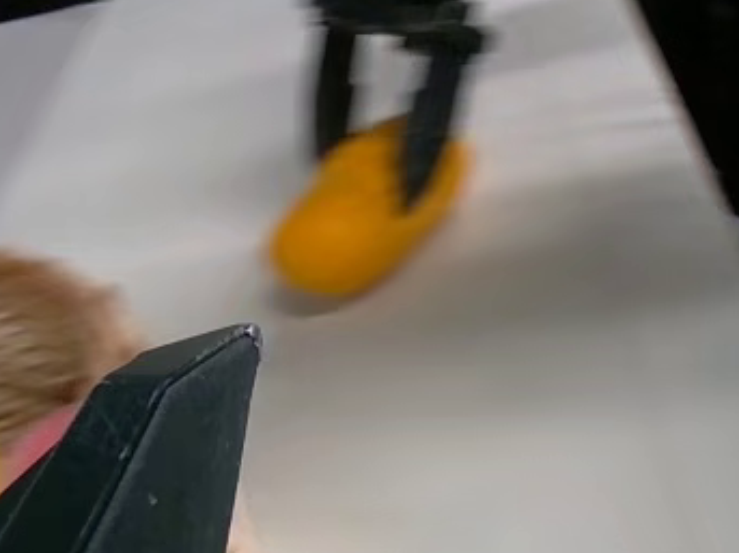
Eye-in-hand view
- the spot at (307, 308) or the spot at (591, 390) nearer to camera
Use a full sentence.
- Comparing how far the spot at (307, 308) and the spot at (591, 390) are from the camera, the nearer is the spot at (591, 390).
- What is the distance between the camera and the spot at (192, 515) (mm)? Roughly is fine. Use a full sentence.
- The distance between the lens and the spot at (192, 515) is 81 mm.
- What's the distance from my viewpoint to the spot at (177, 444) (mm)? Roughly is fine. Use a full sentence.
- The estimated depth of the spot at (177, 444) from the camera is 78 mm.
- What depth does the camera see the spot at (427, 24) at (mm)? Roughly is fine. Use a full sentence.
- Relative to the camera, the spot at (427, 24) sits at a depth of 331 mm.
